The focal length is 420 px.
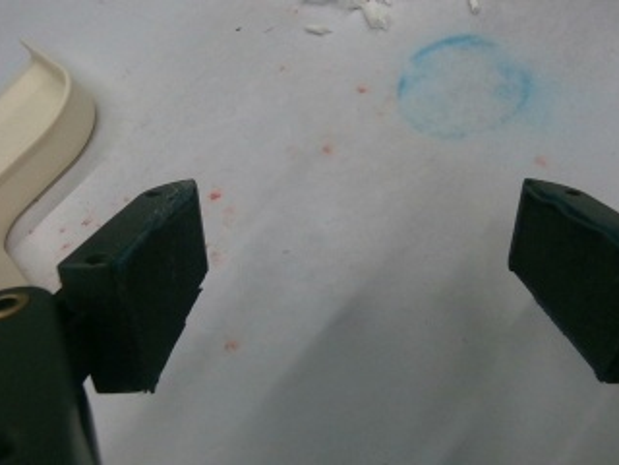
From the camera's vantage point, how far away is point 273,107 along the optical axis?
0.570 ft

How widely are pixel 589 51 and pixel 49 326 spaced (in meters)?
0.17

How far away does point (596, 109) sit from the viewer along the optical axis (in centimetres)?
12.6

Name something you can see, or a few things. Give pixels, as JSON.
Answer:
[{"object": "blue ring", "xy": [467, 88]}]

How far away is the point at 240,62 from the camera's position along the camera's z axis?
0.639 feet

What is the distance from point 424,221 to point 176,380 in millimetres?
91

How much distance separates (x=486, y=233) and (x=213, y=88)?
136mm

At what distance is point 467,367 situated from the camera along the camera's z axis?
0.10m

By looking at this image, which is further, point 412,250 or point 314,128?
point 314,128

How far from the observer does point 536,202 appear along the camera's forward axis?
0.09 m

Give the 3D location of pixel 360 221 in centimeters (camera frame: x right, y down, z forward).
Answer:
(1.7, -0.3, 13.5)

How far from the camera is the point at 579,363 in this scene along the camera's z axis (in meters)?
0.10

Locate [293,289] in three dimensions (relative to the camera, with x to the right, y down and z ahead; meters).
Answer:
(-0.005, 0.018, 0.132)

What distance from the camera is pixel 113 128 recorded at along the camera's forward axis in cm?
20.3

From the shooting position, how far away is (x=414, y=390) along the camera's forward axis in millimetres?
107

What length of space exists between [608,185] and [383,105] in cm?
7.8

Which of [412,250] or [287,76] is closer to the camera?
[412,250]

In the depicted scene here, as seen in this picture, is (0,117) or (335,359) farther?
(0,117)
